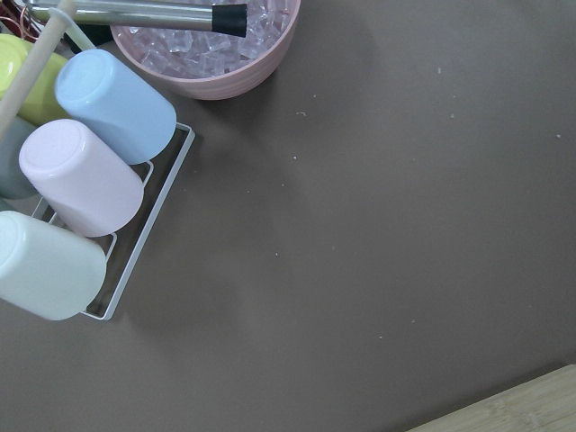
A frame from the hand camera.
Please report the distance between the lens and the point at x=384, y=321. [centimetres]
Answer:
41.2
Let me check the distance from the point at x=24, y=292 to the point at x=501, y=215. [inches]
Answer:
17.2
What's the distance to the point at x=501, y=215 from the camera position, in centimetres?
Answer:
43.2
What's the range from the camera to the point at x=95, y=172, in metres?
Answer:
0.330
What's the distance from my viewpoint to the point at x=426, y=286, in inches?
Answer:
16.5
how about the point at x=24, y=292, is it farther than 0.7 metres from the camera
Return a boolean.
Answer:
false
